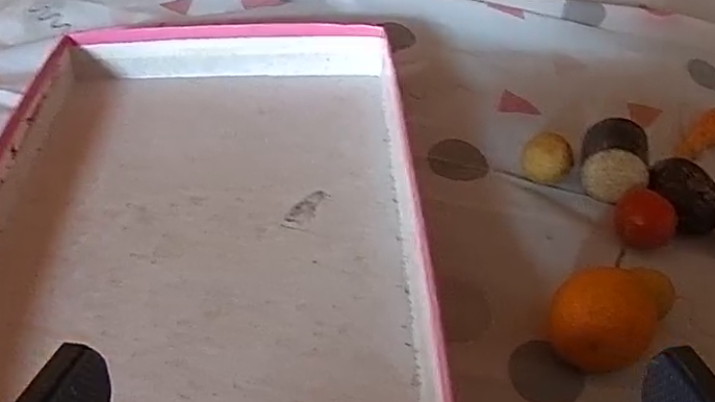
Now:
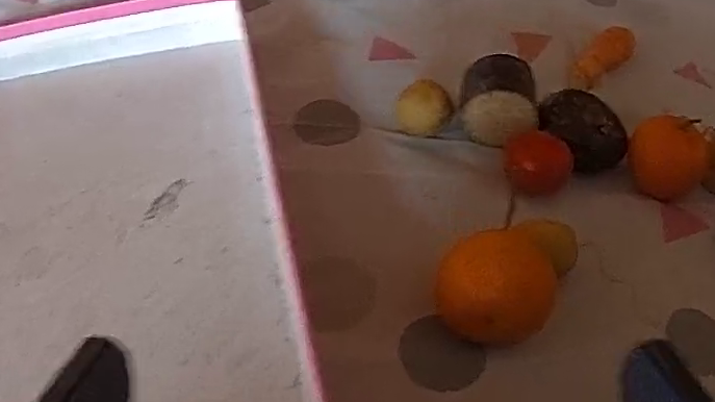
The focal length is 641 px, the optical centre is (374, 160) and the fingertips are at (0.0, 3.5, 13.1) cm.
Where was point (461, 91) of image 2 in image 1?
[582, 147]
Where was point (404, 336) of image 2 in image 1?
[513, 356]
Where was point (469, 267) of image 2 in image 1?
[583, 296]
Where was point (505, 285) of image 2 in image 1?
[614, 315]
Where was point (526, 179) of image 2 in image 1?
[633, 233]
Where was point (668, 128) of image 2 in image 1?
out of view
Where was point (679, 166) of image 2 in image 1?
out of view
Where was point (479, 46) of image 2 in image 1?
[599, 110]
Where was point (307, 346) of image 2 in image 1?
[437, 351]
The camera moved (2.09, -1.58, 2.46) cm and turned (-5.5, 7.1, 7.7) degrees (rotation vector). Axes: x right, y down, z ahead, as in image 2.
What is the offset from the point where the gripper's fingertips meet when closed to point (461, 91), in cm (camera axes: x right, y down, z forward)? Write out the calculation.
Same point in image 1: (582, 147)
Lens distortion: too large to triangulate
Estimated depth ≈ 28.8 cm
Right of the camera = (x - centre x) × depth / focal length = (461 - 374) × 28.8 / 641 = 3.9 cm
Down from the camera = (y - centre y) × depth / focal length = (91 - 160) × 28.8 / 641 = -3.1 cm
From the fingertips = (right, down, depth) - fingertips = (3.9, -3.1, 28.8) - (0.0, 3.5, 13.1) = (3.9, -6.6, 15.7) cm
Would closing now pinch that exact spot? no
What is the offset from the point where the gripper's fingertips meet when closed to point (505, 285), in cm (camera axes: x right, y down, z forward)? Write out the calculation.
Same point in image 1: (614, 315)
Lens distortion: too large to triangulate
Estimated depth ≈ 19.9 cm
Right of the camera ≈ 4.2 cm
Down from the camera ≈ 4.0 cm
From the fingertips = (right, down, depth) - fingertips = (4.2, 4.0, 19.9) - (0.0, 3.5, 13.1) = (4.2, 0.5, 6.8) cm
Would closing now pinch that exact spot? no
